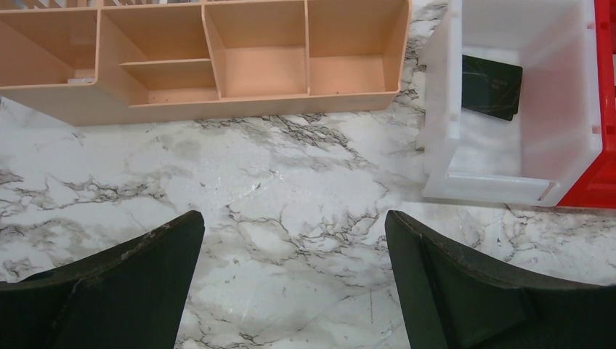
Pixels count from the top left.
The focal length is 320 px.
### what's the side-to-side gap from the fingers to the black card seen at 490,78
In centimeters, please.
19.5 cm to the right.

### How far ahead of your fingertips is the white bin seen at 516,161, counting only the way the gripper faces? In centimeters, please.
13.3 cm.

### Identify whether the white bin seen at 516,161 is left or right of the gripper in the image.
Right.

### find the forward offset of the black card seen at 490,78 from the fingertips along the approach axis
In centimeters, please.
20.4 cm.

